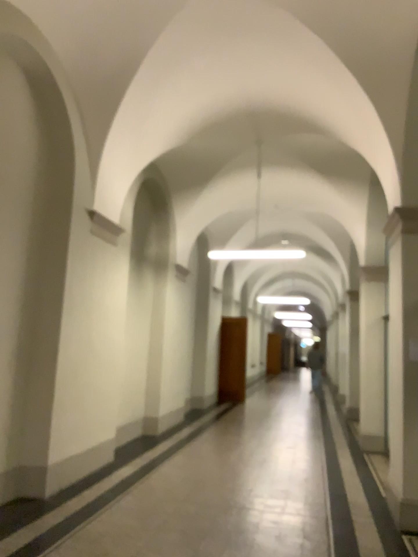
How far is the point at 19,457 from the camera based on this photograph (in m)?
4.59

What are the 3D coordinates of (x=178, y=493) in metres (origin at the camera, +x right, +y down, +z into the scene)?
(-0.32, 2.24, 4.91)

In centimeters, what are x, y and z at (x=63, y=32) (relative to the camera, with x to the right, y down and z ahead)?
(-139, -231, 450)

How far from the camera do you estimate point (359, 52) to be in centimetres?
450

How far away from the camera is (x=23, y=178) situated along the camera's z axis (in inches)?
187

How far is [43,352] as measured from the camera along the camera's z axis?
4828 mm

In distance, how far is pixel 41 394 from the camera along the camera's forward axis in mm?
4773

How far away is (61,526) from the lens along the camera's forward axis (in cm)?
397

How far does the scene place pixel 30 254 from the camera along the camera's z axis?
493 cm

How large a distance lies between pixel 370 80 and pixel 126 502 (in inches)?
187

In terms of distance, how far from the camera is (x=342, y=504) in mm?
4691

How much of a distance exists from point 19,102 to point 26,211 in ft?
3.44

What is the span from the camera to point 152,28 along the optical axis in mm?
4891

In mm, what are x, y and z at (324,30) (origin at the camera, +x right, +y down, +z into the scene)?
(1097, -2363, 4555)

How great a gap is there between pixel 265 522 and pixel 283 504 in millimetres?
457
